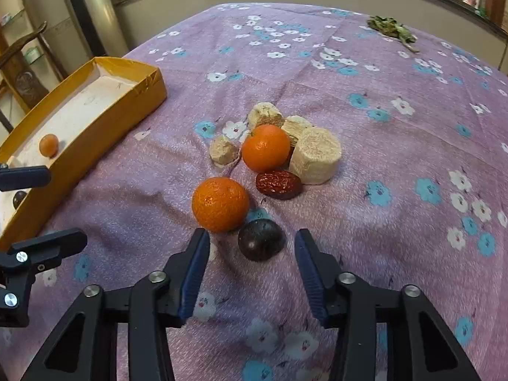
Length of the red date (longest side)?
3.1 cm

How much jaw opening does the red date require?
2.0 cm

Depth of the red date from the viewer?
14.7 cm

